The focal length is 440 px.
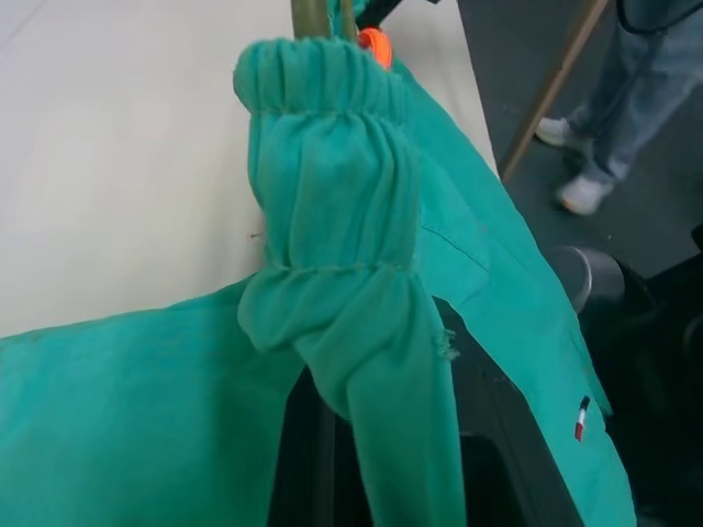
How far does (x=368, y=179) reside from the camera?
64 millimetres

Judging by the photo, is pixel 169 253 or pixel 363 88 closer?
pixel 363 88

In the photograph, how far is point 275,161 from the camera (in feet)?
0.208

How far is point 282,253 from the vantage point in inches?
2.60

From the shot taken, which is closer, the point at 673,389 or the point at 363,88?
the point at 363,88

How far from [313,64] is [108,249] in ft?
0.694

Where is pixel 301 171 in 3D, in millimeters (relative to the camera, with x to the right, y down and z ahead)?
(-7, -14, 63)

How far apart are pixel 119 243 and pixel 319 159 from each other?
0.213m

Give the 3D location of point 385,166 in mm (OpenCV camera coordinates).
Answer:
(5, -15, 64)

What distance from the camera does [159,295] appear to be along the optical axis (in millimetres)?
221

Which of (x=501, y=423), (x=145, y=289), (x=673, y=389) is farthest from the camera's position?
(x=673, y=389)

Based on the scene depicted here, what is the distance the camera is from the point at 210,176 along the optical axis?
0.887ft

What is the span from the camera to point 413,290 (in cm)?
6.2

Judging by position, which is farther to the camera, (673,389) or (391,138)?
(673,389)

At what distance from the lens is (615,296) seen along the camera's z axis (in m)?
0.379

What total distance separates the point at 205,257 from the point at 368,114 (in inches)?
7.46

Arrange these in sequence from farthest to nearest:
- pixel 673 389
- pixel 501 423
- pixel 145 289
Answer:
pixel 673 389 → pixel 145 289 → pixel 501 423

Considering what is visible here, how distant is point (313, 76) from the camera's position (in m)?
0.065

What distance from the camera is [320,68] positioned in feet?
0.214

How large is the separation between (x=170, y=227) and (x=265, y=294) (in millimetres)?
203

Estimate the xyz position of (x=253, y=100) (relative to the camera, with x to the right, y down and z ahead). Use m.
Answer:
(-0.015, -0.026, 0.067)
